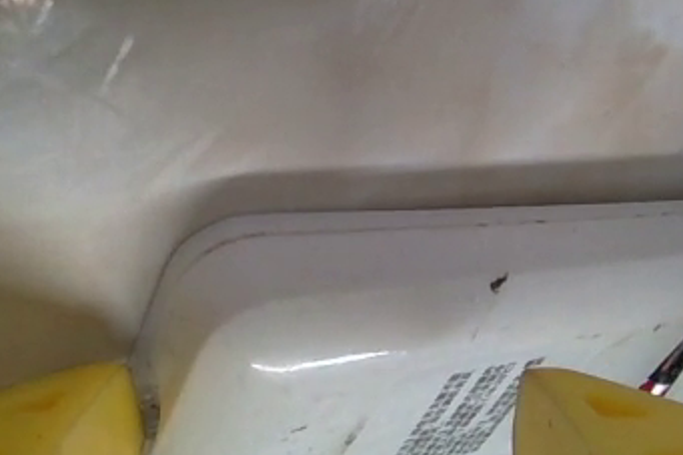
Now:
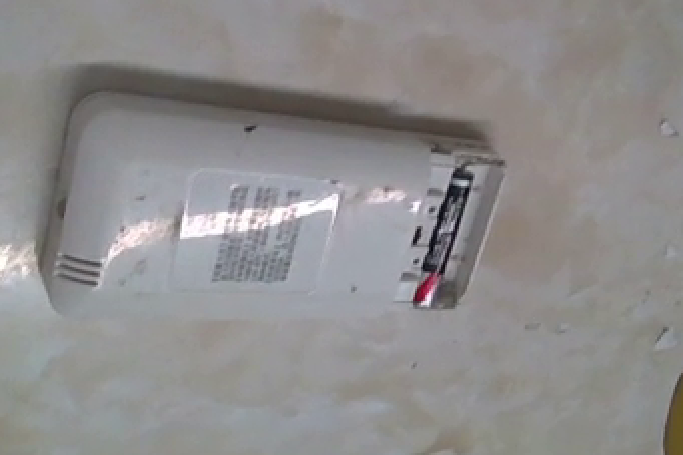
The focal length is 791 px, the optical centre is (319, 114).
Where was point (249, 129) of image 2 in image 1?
[497, 283]
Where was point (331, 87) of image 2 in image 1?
[603, 150]
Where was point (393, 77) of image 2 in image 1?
out of view
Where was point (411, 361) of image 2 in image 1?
hidden
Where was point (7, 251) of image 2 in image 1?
hidden
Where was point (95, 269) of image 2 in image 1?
out of view
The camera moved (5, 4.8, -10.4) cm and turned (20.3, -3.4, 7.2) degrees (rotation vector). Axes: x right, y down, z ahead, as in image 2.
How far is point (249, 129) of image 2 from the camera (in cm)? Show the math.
Match in image 1: (497, 283)
Lens distortion: small
Without the rotation = (497, 283) rotated by (-20.3, 3.4, -7.2) degrees = (622, 588)
Disparity in y = 588 - 129 = 459 px
Pixels from centre = 588 - 114 = 474 px
Depth = (focal length * move down - pixels from centre * move ahead) / disparity = (791 * 4.8 - 474 * (-10.4)) / 459 = (3796.8 - (-4929.6)) / 459 = 8726.4 / 459 = 19.0 cm
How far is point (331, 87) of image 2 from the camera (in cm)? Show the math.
Match in image 1: (603, 150)
Lens distortion: small
Without the rotation = (603, 150) rotated by (-20.3, 3.4, -7.2) degrees = (703, 407)
Disparity in x = 703 - 331 = 372 px
Pixels from centre = 703 - 319 = 384 px
Depth = (focal length * move right - pixels from centre * move ahead) / disparity = (791 * 5 - 384 * (-10.4)) / 372 = (3955 - (-3993.6)) / 372 = 7948.6 / 372 = 21.4 cm
